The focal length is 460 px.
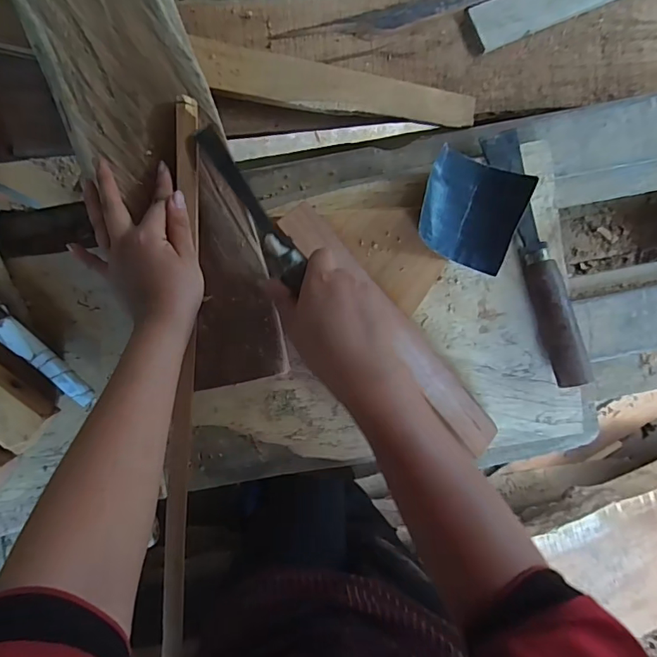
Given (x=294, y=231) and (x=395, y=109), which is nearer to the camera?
(x=294, y=231)

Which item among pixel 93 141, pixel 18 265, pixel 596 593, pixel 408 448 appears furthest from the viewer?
pixel 596 593

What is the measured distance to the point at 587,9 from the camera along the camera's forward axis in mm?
546

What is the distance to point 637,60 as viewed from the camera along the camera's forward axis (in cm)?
56.2

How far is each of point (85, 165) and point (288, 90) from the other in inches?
8.46

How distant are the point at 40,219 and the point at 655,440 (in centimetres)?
142.8

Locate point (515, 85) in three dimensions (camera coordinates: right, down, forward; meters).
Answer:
(0.207, -0.272, 0.540)

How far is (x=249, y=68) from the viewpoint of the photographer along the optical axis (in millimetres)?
468

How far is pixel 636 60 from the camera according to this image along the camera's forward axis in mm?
562

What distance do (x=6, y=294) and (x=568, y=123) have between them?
0.605 m

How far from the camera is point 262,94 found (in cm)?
46.7

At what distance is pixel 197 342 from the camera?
0.406m

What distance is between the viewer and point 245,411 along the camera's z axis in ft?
1.530

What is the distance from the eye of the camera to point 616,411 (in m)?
1.229

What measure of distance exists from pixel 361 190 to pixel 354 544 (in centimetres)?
44.2

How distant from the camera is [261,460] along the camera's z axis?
0.473 meters

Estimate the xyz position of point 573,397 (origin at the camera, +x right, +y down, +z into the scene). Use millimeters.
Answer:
(243, 70, 486)

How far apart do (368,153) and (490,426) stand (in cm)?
30.4

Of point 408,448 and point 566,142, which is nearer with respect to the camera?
point 408,448

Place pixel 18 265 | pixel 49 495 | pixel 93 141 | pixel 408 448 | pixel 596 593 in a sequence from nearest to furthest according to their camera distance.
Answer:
1. pixel 49 495
2. pixel 408 448
3. pixel 93 141
4. pixel 18 265
5. pixel 596 593

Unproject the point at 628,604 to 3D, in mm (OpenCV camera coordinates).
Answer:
(581, 542, 951)

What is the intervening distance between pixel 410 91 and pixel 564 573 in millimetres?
905

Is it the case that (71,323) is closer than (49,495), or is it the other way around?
(49,495)
